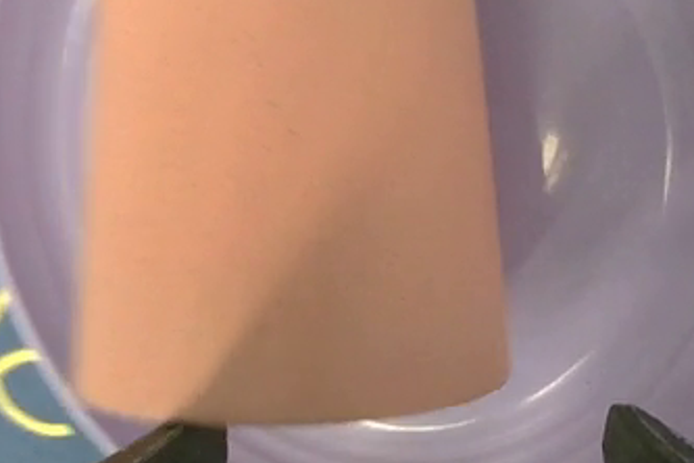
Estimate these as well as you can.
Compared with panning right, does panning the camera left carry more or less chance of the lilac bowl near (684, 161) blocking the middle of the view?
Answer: less
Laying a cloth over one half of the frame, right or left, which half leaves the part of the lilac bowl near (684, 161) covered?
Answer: right
